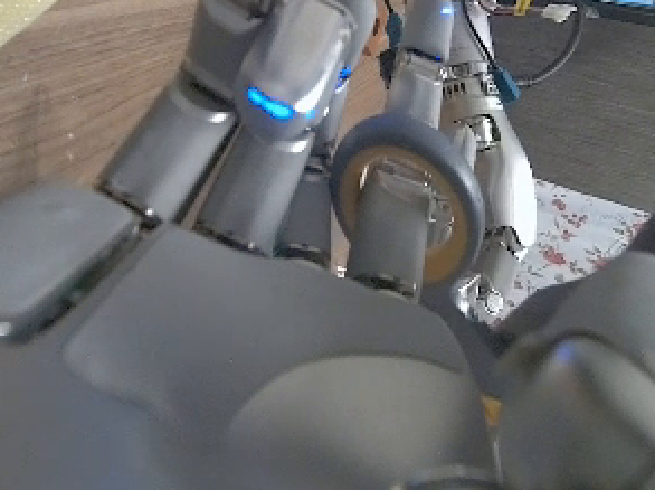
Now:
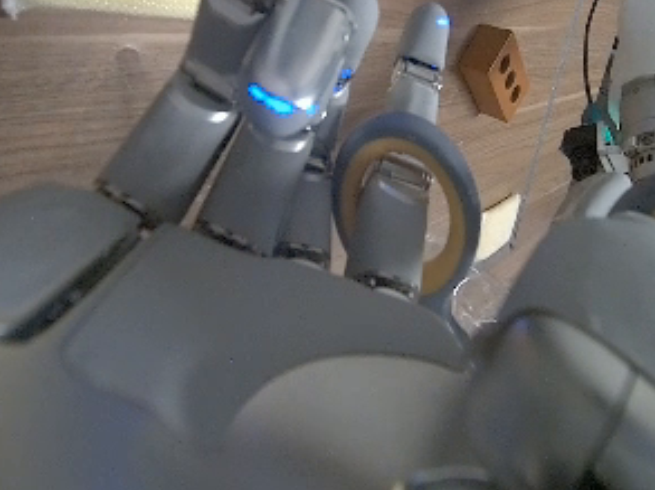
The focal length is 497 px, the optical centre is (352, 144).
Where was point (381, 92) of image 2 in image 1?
hidden
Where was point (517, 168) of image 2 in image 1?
[380, 97]
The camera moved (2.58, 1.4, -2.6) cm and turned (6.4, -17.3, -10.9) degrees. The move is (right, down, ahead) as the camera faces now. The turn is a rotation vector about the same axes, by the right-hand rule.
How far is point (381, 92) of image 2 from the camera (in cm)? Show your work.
Match in image 1: hidden, so can't triangulate
Depth ≈ 46.0 cm
